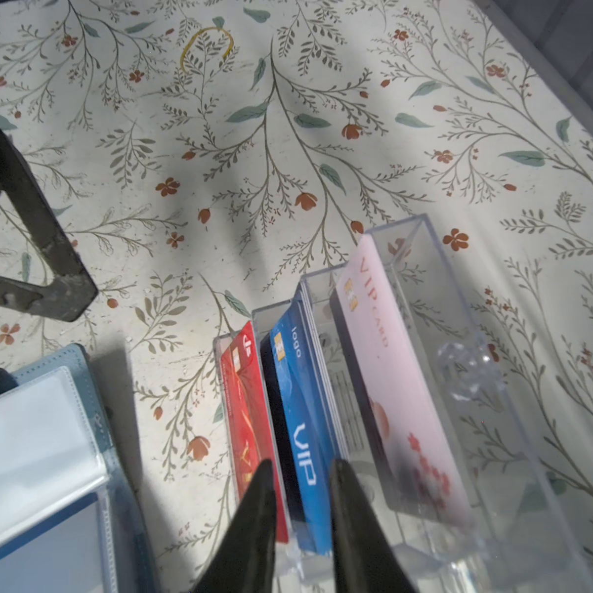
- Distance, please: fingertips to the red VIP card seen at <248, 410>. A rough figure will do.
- 0.07 m
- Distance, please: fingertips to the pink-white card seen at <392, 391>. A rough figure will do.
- 0.04 m
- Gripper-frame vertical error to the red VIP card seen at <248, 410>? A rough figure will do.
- down by 0.03 m
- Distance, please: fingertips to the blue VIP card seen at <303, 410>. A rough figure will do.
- 0.04 m
